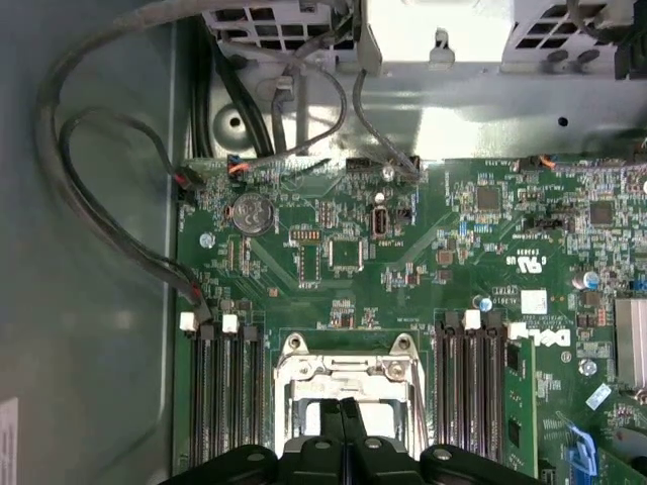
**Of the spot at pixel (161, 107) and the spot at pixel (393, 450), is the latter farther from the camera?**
no

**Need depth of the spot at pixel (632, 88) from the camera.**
223 millimeters

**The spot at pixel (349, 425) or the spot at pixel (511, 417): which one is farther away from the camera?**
the spot at pixel (511, 417)

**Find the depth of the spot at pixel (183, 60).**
219 millimeters

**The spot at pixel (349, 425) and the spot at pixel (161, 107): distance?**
169 millimeters

